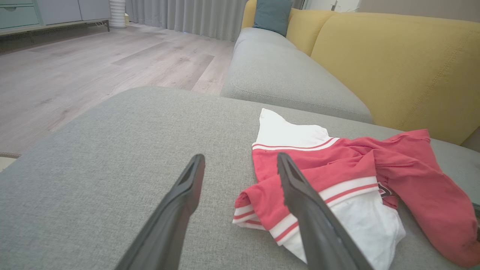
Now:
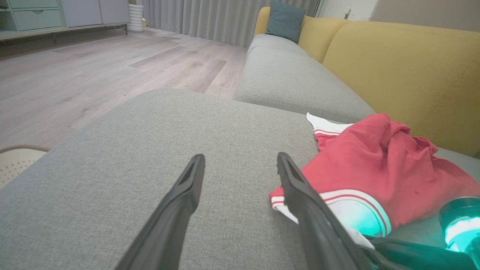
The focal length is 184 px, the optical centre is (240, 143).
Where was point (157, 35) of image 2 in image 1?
[141, 31]
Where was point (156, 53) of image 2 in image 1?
[140, 49]
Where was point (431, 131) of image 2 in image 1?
[419, 121]
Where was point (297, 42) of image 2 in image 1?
[285, 35]
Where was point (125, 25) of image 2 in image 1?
[107, 21]
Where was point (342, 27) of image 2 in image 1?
[330, 19]
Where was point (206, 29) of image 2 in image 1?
[191, 23]
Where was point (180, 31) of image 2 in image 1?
[165, 26]
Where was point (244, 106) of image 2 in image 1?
[230, 103]
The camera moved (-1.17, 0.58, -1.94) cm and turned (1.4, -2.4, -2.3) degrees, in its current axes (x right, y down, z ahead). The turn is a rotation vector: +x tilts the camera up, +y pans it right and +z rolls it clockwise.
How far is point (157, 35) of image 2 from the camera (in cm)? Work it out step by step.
Match in image 1: (141, 31)
Lens distortion: small
Without the rotation = (141, 31) rotated by (-1.4, 2.4, 2.3) degrees = (156, 36)
Disparity in x = 156 - 157 = -1 px, too small to triangulate
Estimated depth ≈ 279.5 cm
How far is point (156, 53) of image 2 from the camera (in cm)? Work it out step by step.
Match in image 1: (140, 49)
Lens distortion: small
Without the rotation = (140, 49) rotated by (-1.4, 2.4, 2.3) degrees = (154, 53)
Disparity in x = 154 - 156 = -2 px, too small to triangulate
Estimated depth ≈ 200.1 cm
